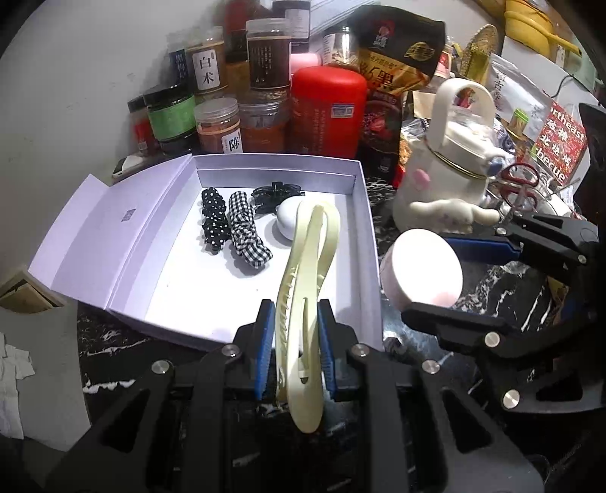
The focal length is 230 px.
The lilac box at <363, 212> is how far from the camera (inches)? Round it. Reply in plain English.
Depth: 9 in.
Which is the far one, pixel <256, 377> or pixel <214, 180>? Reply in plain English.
Probably pixel <214, 180>.
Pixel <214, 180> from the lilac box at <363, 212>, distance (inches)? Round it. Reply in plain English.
Roughly 8 in in a straight line.
